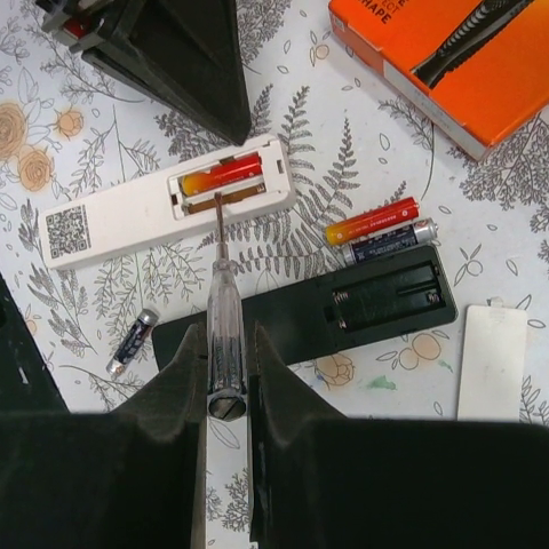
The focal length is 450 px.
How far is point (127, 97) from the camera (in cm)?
27.0
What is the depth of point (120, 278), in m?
0.267
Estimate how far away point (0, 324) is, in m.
0.303
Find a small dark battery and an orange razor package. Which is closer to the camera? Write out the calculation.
Small dark battery: pixel (140, 331), depth: about 25.1 cm
Orange razor package: pixel (480, 63), depth: about 18.3 cm
Depths: 18.3 < 25.1
Closer: orange razor package
